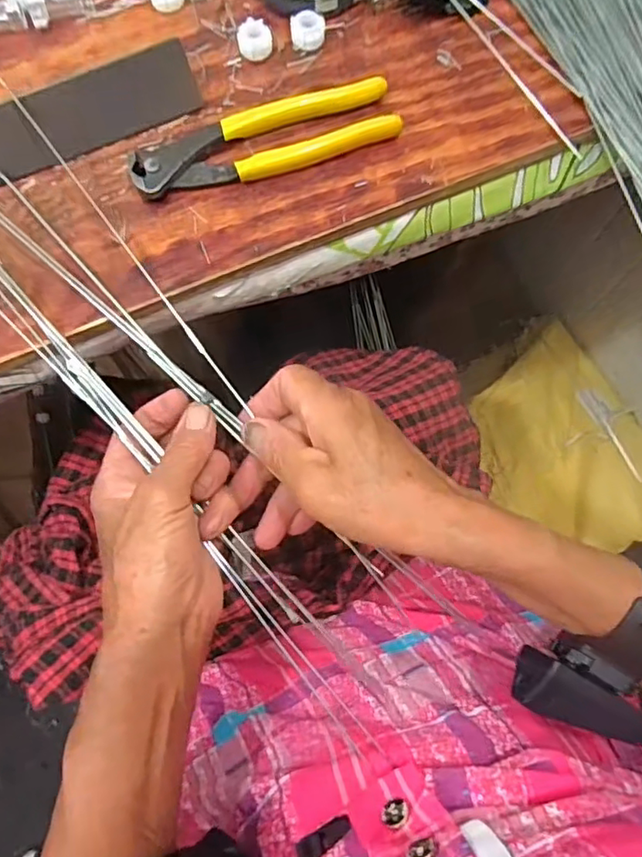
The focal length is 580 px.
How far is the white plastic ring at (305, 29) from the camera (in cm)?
37.4
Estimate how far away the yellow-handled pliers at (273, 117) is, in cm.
35.5
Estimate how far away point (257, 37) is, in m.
0.363
